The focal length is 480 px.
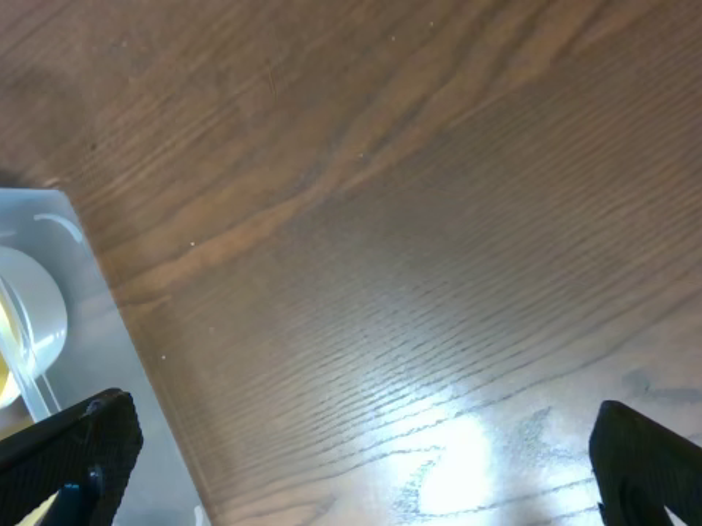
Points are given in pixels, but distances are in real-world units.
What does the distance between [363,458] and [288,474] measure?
58mm

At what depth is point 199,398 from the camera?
0.342 m

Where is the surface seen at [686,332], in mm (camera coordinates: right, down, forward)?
(194, 40, 269)

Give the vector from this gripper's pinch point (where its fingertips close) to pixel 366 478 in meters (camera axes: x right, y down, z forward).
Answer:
(0.009, 0.115, 0.233)

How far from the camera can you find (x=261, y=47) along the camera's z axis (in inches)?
11.27

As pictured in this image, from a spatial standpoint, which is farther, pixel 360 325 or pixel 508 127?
pixel 360 325

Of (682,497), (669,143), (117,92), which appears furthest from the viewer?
(117,92)

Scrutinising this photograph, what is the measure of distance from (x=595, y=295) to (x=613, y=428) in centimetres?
21.4

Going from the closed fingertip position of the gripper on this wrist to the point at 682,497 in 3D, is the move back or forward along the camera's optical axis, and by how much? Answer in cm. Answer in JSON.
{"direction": "back", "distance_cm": 2.8}

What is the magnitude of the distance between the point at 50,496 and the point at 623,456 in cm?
9.6

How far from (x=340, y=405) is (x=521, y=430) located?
0.388 ft

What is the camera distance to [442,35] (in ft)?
0.871

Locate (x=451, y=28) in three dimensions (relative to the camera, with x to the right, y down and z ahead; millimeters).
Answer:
(56, -132, 264)

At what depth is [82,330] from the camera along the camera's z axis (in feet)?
1.107

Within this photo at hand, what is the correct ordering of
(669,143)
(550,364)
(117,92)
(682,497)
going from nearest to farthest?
(682,497), (669,143), (550,364), (117,92)

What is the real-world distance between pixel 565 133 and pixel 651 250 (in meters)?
0.083

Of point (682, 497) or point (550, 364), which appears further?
point (550, 364)

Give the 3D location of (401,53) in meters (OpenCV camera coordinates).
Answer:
(0.029, -0.121, 0.271)

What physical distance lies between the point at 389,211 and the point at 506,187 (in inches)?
2.75

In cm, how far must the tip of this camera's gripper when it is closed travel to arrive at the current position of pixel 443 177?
21.0

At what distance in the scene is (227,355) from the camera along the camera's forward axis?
13.03 inches

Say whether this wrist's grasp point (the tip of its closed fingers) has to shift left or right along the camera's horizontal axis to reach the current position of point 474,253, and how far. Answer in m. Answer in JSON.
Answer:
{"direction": "right", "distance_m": 0.073}

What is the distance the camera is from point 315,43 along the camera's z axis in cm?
28.0

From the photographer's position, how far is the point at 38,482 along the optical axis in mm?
72

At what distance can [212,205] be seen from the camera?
312 mm

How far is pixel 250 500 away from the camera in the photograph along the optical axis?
350 mm
